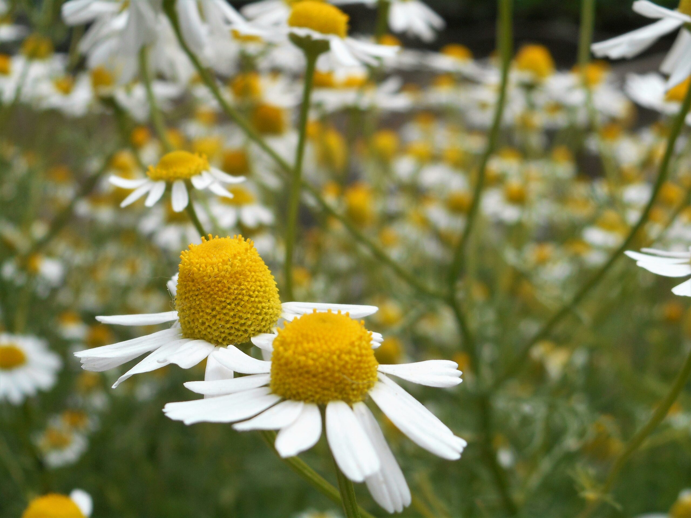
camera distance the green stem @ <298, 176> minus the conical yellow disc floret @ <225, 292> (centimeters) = 3.1
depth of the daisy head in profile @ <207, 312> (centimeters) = 7.9
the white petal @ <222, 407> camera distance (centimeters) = 7.0
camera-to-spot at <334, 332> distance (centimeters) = 7.4
